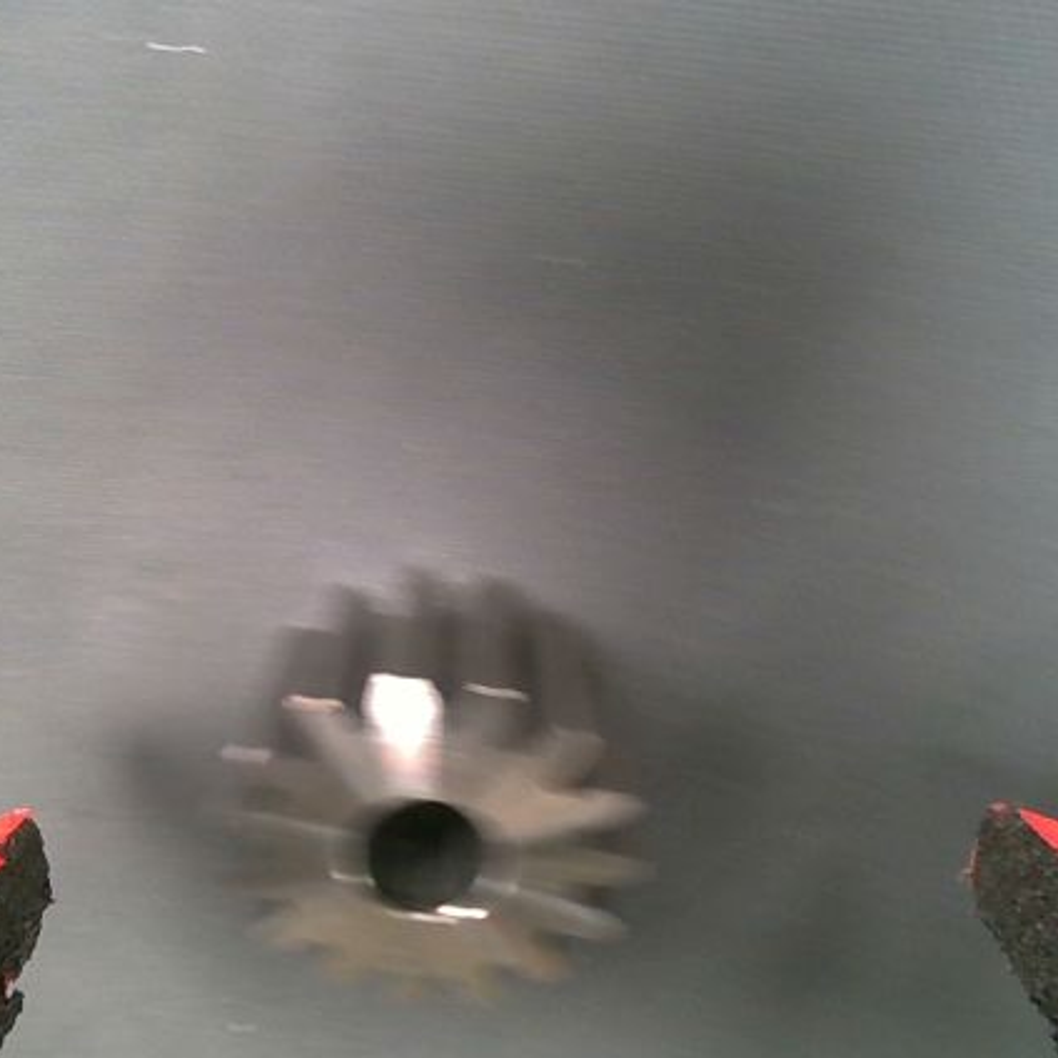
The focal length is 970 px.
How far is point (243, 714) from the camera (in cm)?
11.8
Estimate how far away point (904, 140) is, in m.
0.088
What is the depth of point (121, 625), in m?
0.113
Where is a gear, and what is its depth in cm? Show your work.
Position in the image: (407, 717)
Opposite edges: (243, 833), (604, 753)
Size in the image = √((604 - 243)² + (833 - 753)²) = 370 px
Physical size ≈ 3.6 cm
Depth = focal length · physical size / size in the image = 970 · 3.6 / 370 = 9.4 cm
